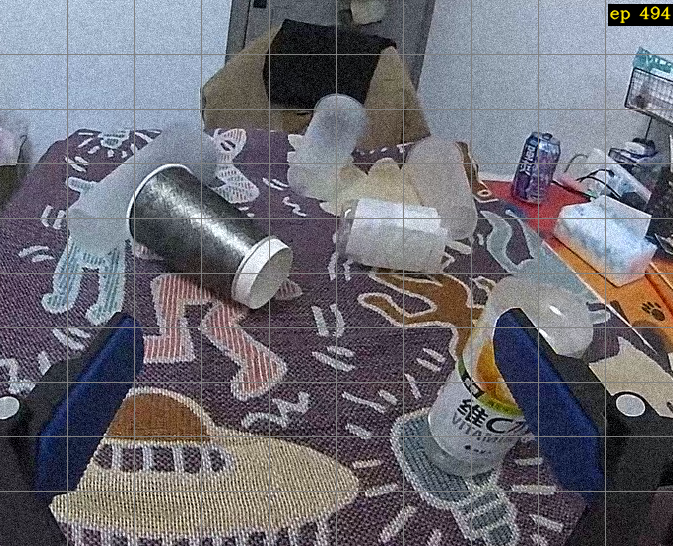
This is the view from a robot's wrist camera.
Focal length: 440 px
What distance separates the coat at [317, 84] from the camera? I'd say 1034mm.
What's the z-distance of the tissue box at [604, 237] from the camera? Looks like 522mm.
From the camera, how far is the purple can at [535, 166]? That's 654mm.
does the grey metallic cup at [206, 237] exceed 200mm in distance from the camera yes
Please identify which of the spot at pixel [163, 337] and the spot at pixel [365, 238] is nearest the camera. It's the spot at pixel [163, 337].
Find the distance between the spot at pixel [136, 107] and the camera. Depth: 1600mm.
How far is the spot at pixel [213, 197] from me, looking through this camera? Around 366mm.
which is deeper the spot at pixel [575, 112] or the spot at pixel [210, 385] The spot at pixel [575, 112] lies farther out.
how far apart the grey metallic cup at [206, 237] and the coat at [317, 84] Just about 823mm.
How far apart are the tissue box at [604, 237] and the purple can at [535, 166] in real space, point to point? It's about 188mm.
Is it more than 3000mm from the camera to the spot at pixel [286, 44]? no
